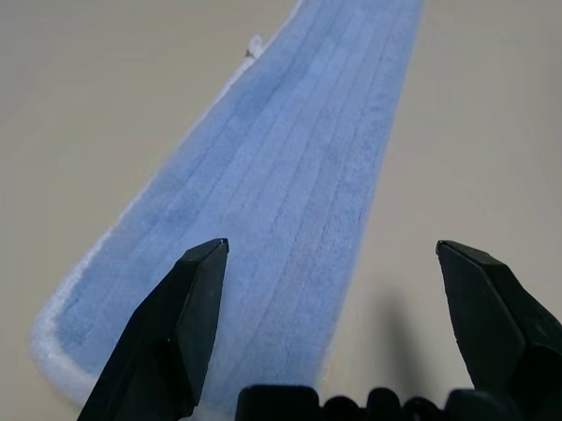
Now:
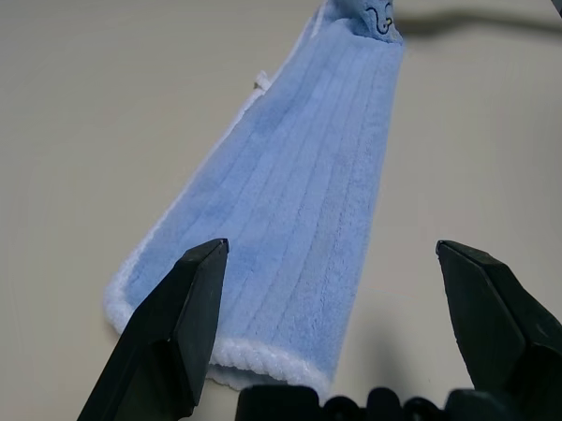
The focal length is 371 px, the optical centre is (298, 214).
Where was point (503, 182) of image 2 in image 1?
[527, 169]
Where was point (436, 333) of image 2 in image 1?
[435, 342]
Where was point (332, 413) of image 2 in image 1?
on the gripper
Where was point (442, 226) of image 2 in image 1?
[453, 218]
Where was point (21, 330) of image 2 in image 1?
out of view
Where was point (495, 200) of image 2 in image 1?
[515, 190]
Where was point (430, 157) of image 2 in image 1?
[447, 136]
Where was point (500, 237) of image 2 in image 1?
[517, 234]
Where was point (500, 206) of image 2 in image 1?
[521, 197]
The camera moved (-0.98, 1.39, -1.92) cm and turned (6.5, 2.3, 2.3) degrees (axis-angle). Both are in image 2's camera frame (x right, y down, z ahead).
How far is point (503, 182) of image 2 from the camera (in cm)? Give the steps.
Same point in image 1: (527, 169)
Lens distortion: small
With the camera's turn undone = (527, 169) rotated by (-6.5, -2.3, -2.3) degrees = (504, 203)
Disparity in y = 203 - 182 = 21 px
Pixels from centre = 203 - 214 = -11 px
Depth = (focal length * move down - pixels from centre * move ahead) / disparity = (371 * 1.39 - (-11) * (-1.92)) / 21 = (515.69 - 21.12) / 21 = 494.57 / 21 = 23.6 cm
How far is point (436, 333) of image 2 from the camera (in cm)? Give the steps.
Same point in image 1: (435, 342)
Lens distortion: small
With the camera's turn undone = (435, 342) rotated by (-6.5, -2.3, -2.3) degrees = (430, 383)
Disparity in y = 383 - 333 = 50 px
Pixels from centre = 383 - 214 = 169 px
Depth = (focal length * move down - pixels from centre * move ahead) / disparity = (371 * 1.39 - 169 * (-1.92)) / 50 = (515.69 - (-324.48)) / 50 = 840.17 / 50 = 16.8 cm
